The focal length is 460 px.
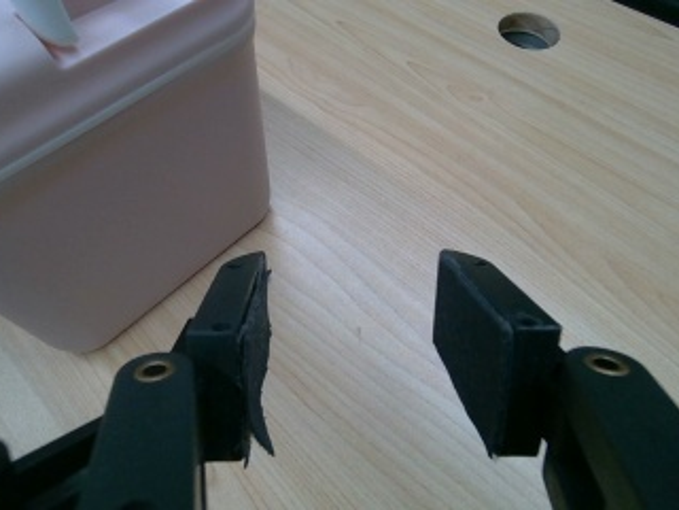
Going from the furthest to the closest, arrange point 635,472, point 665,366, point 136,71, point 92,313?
point 665,366 > point 92,313 > point 136,71 > point 635,472

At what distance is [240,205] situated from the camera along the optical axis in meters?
0.251

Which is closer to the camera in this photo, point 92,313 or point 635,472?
point 635,472

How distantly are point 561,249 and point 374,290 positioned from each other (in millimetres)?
116

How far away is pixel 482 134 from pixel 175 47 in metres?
0.229

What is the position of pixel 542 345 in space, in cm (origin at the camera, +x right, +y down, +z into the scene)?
(3.1, 1.4, 7.1)

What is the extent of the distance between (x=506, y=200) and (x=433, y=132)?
7.0 cm

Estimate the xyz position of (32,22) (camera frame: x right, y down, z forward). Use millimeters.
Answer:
(-89, -68, 129)

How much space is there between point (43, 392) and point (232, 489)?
11.1 centimetres

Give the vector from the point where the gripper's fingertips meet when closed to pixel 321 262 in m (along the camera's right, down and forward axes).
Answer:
(-0.014, -0.002, 0.159)

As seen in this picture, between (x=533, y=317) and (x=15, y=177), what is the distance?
154mm

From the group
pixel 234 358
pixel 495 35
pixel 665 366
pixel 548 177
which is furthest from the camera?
pixel 495 35

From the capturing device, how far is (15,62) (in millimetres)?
127

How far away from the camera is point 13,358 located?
23.6 cm

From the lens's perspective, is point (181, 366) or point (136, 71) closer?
point (181, 366)

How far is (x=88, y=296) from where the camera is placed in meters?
0.205

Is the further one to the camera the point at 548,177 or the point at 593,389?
the point at 548,177

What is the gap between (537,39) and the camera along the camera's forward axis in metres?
0.387

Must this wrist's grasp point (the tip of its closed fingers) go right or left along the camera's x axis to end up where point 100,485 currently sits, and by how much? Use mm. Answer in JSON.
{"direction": "left", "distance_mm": 28}

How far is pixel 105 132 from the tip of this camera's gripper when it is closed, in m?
0.109

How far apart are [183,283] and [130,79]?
0.436 ft

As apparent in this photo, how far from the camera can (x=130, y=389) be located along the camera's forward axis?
6.2 centimetres

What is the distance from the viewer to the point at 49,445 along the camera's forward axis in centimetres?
6.3

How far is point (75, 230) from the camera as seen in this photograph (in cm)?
17.6

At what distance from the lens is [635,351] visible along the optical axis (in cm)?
25.0

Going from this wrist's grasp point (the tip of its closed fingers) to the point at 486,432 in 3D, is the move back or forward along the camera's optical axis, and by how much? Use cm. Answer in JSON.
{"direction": "back", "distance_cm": 3.3}

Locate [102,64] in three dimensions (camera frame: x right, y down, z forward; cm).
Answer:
(-7.7, -6.2, 14.5)
